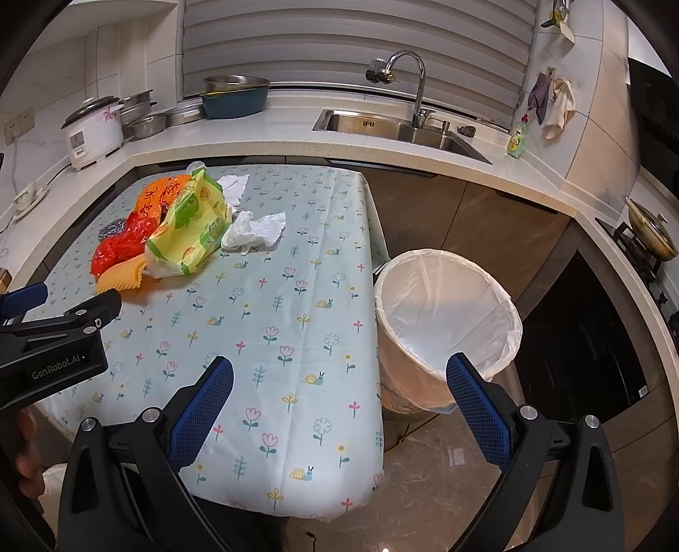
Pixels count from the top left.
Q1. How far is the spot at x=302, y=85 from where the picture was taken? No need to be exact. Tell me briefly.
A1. Roughly 92 cm from the viewpoint.

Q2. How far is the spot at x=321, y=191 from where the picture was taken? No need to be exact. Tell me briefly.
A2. Roughly 52 cm from the viewpoint.

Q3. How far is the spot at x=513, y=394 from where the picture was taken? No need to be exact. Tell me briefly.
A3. Roughly 97 cm from the viewpoint.

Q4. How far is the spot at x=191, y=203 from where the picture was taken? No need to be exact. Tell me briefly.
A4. Roughly 30 cm from the viewpoint.

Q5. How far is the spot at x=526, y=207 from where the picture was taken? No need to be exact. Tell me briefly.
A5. Roughly 68 cm from the viewpoint.

